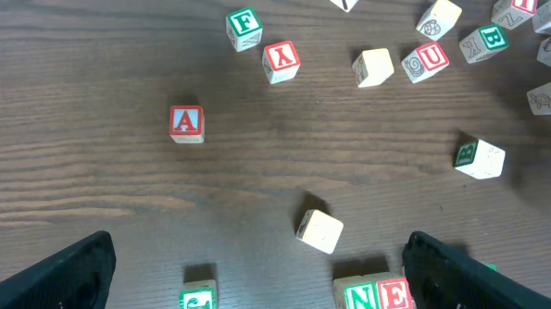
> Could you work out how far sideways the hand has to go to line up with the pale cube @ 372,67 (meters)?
Right: 0.122 m.
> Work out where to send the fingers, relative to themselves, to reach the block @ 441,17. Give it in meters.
Right: 0.211 m; up: 0.051 m; forward: 0.299 m.
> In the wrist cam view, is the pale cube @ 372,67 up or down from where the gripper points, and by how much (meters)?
Up: 0.004 m.
